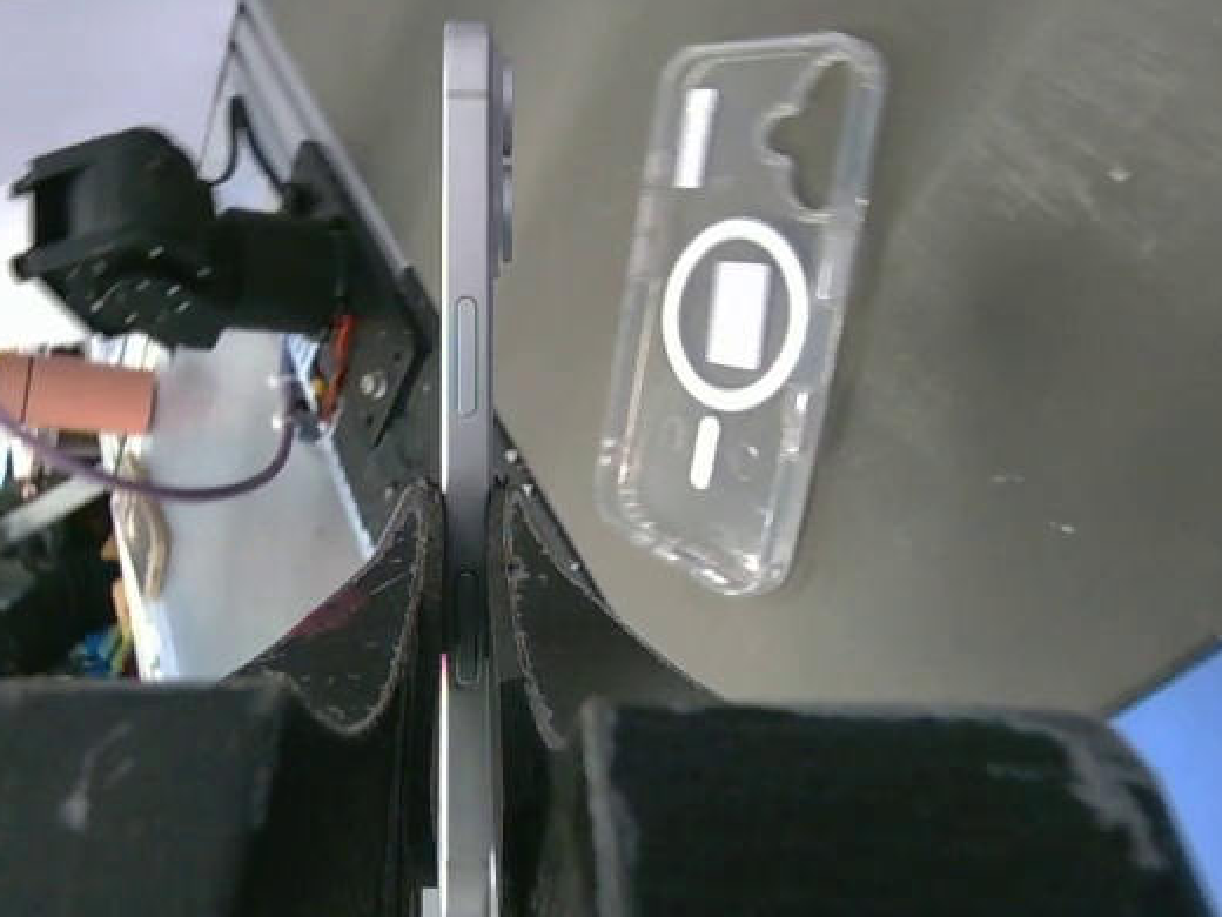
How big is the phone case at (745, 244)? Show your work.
True size ≈ 15.7 cm
Edges: (692, 571), (780, 38)
Size in the image = √((780 - 692)² + (571 - 38)²) = 540 px
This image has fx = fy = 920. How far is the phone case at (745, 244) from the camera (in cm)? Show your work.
Distance from the camera = focal length · true size / size in the image = 920 · 15.7 / 540 = 26.7 cm
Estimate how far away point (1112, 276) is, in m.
0.184
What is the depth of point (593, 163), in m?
0.327
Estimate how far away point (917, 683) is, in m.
0.217
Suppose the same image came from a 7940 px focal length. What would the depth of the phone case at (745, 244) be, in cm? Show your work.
Distance from the camera = focal length · true size / size in the image = 7940 · 15.7 / 540 = 230.8 cm
